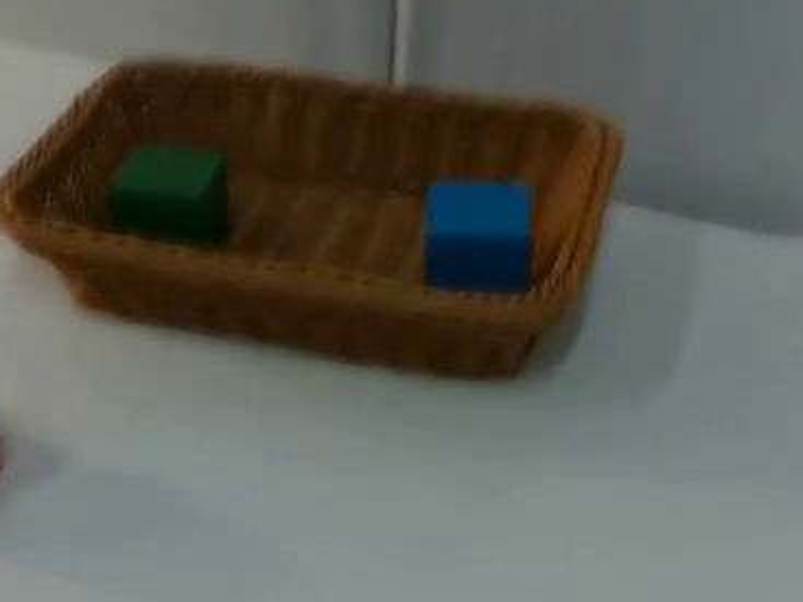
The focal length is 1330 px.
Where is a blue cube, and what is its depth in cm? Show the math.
Position in the image: (480, 222)
Endpoints: (427, 237), (530, 237)
Span in pixels = 530 − 427 = 103 px
Real span ≈ 4.8 cm
Distance from the camera = focal length × real span / span in pixels = 1330 × 4.8 / 103 = 62.0 cm
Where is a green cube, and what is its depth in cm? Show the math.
Position in the image: (165, 189)
Endpoints: (112, 184), (227, 200)
Span in pixels = √((227 − 112)² + (200 − 184)²) = 116 px
Real span ≈ 5.9 cm
Distance from the camera = focal length × real span / span in pixels = 1330 × 5.9 / 116 = 67.6 cm
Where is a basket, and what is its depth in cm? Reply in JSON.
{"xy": [335, 160], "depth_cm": 75.7}
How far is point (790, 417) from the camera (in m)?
0.627
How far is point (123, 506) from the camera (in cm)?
58.2
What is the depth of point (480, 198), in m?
0.652
